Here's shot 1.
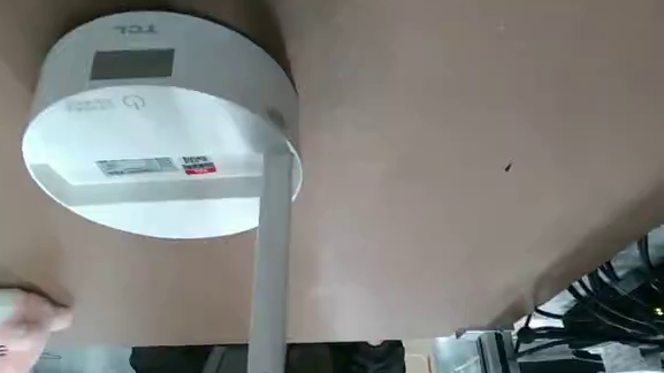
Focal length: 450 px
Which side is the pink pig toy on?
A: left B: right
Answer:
A
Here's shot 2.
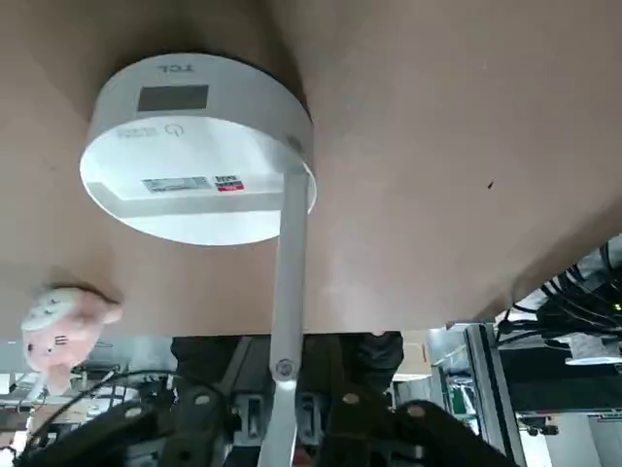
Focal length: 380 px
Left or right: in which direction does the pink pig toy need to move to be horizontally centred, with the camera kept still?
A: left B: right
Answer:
B
